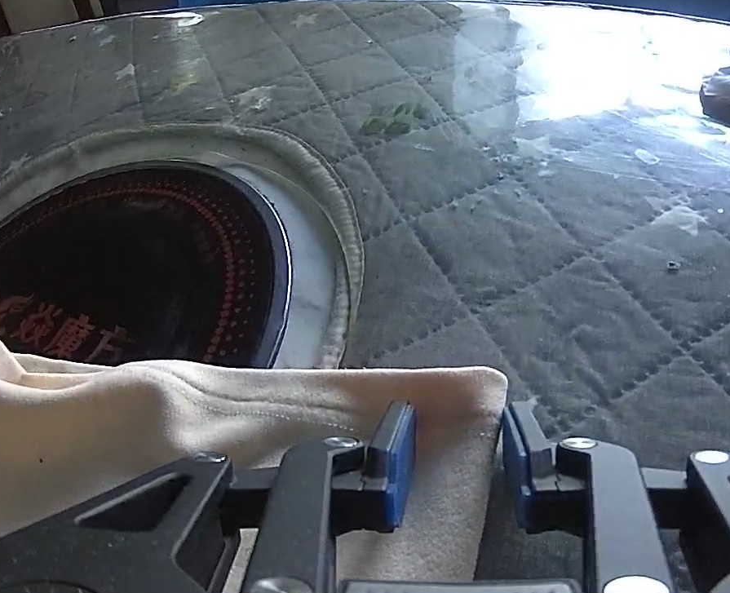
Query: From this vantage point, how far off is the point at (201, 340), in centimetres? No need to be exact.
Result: Maybe 23 cm.
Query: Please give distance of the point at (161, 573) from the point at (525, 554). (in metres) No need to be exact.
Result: It's about 0.10 m.
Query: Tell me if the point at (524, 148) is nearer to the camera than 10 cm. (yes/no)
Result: No
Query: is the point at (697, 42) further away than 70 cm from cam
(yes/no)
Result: No
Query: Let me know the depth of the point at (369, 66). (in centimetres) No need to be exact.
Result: It's roughly 35 cm from the lens.
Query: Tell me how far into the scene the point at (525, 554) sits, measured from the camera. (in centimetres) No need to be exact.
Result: Looks like 14 cm.
